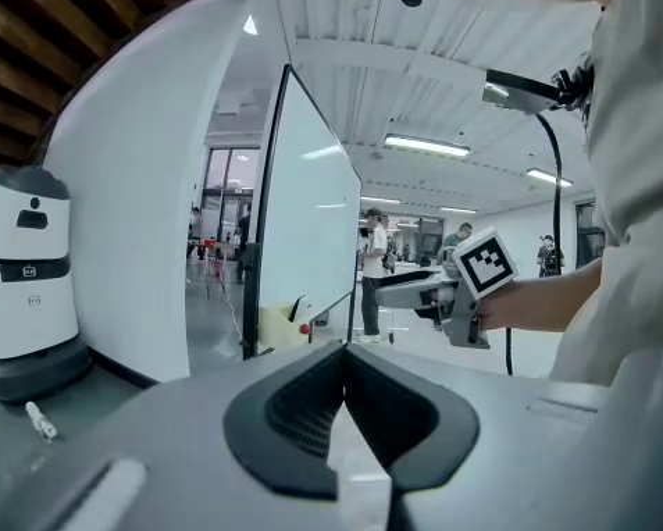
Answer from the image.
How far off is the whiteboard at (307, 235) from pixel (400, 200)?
approximately 12.2 ft

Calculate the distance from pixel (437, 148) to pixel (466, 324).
approximately 9.3 ft

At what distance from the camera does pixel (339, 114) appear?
approximately 8.0 ft

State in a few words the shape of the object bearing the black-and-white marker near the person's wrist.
cube with rounded edges

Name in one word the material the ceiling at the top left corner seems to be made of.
wood

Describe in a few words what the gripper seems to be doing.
holding a pale block

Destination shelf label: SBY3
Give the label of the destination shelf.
SBY3

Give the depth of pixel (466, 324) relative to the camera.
approximately 0.8 ft

